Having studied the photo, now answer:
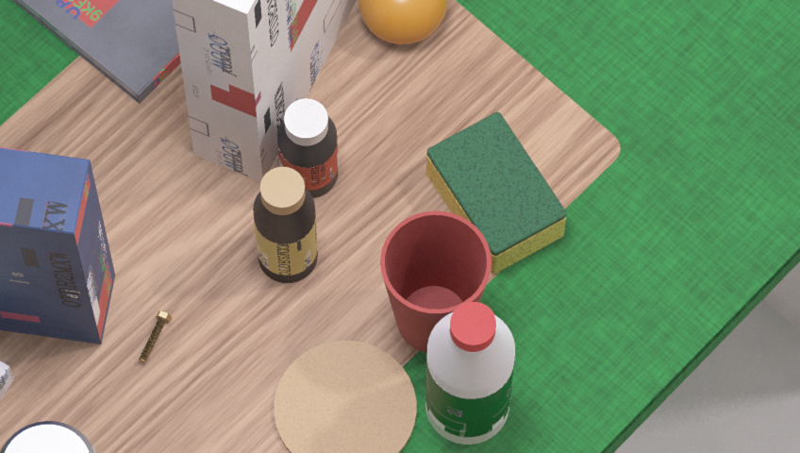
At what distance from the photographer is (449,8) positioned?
2.205m

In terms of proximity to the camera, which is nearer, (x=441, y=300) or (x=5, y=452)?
(x=5, y=452)

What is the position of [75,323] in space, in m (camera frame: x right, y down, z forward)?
(-0.224, 0.067, 2.067)

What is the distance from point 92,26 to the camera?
2181 mm

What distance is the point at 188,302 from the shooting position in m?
2.112

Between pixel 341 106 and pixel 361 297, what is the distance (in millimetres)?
151

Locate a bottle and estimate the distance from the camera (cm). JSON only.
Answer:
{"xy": [309, 145], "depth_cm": 207.7}

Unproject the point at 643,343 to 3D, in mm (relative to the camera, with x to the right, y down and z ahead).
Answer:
(171, 82, 2102)

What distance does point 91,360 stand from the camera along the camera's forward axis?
82.47 inches

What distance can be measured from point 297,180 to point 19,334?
0.787 ft

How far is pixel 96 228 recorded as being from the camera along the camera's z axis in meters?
2.006

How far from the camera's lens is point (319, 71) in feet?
7.154

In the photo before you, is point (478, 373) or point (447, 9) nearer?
point (478, 373)

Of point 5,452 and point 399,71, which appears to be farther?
point 399,71

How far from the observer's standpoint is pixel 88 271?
1995mm

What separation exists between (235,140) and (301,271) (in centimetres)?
10.3

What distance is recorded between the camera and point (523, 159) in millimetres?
2113

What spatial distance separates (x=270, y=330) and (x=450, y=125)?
0.671 ft
